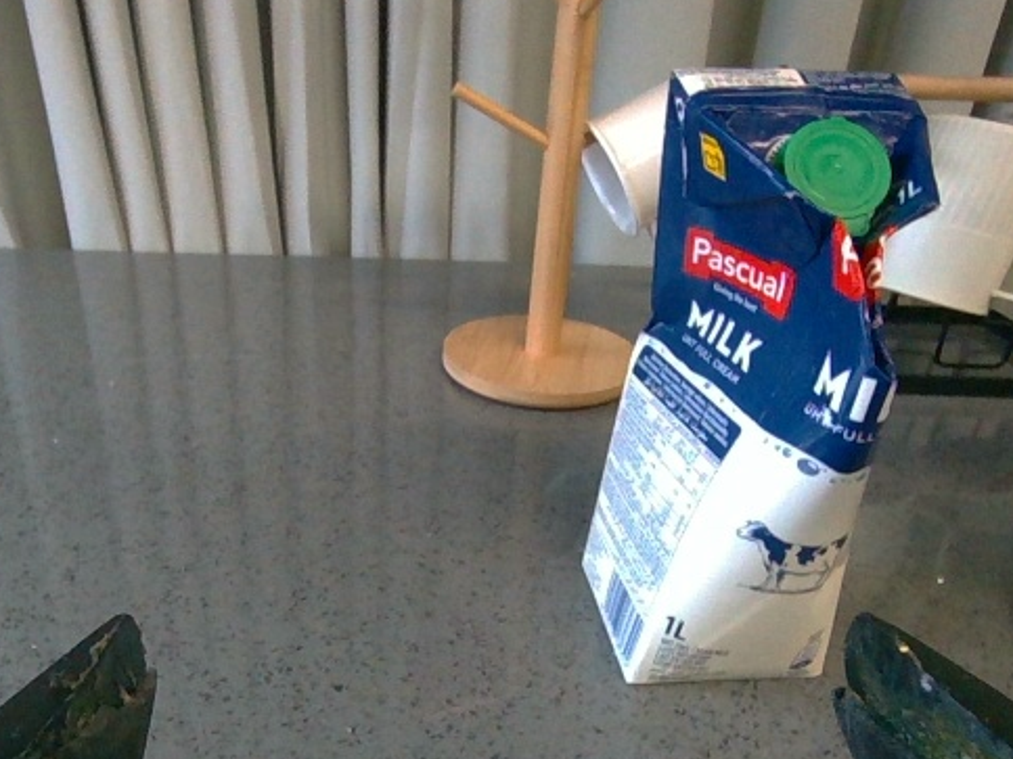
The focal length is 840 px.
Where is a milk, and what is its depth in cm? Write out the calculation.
Location: (752, 377)
Endpoints: (707, 677), (816, 72)
Apparent size = √((816 - 707)² + (677 - 72)²) = 615 px
Real size ≈ 19.9 cm
Depth = focal length × real size / apparent size = 840 × 19.9 / 615 = 27.2 cm
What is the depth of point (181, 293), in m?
0.653
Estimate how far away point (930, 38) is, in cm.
63.0
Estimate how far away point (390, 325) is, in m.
0.608
